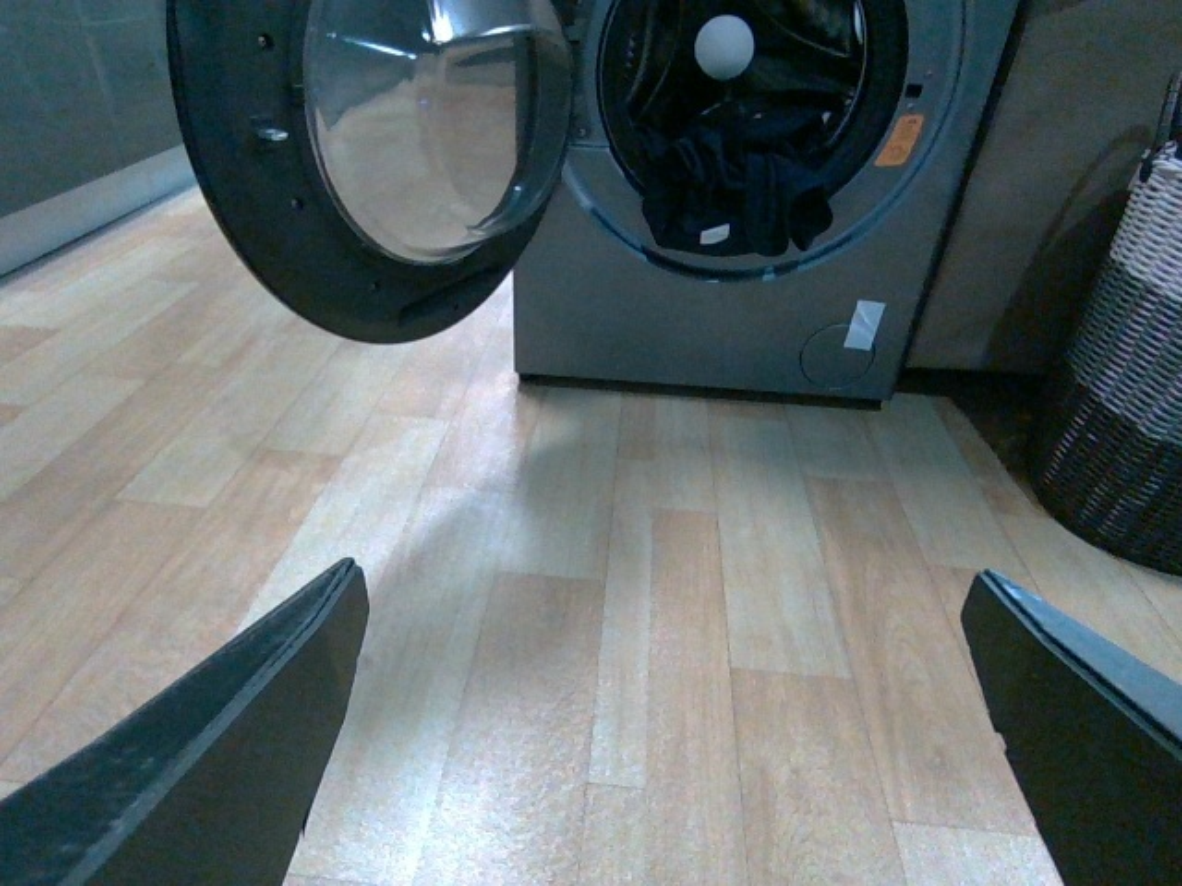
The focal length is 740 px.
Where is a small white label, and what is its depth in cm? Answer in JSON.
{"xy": [868, 314], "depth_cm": 111.5}
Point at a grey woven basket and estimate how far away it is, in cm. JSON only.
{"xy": [1134, 423], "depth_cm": 91.0}
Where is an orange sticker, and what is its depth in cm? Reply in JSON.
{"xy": [909, 128], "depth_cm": 96.7}
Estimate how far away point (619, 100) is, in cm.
96.6
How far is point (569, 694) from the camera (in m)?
0.724
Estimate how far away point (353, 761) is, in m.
0.648
